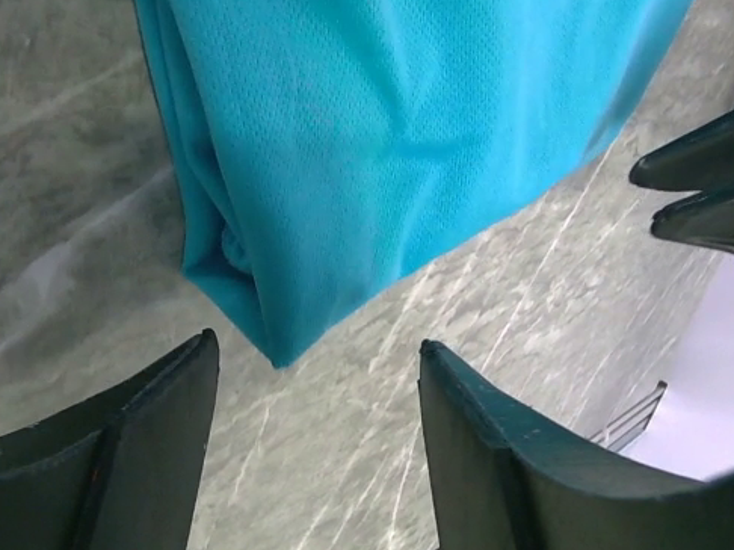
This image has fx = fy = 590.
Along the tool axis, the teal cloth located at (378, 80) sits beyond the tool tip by 1.9 inches.
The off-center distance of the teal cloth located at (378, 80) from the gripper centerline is 0.6 inches right.
